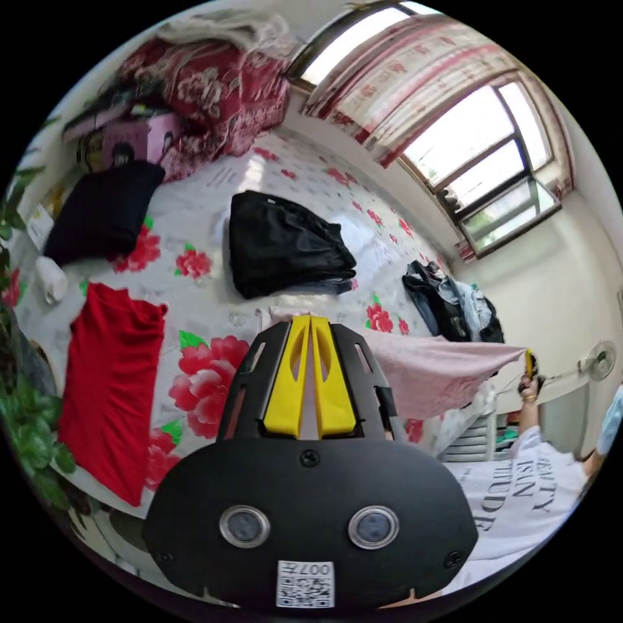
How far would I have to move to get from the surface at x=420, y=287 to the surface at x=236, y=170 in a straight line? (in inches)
36.6 in
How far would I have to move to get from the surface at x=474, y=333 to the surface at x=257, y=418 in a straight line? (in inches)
45.1 in
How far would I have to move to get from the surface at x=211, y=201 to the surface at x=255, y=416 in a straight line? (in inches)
21.5 in
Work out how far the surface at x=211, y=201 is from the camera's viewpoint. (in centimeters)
39.5 cm
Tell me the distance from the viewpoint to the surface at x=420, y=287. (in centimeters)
78.6 cm
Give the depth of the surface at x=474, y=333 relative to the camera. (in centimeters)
76.2 cm
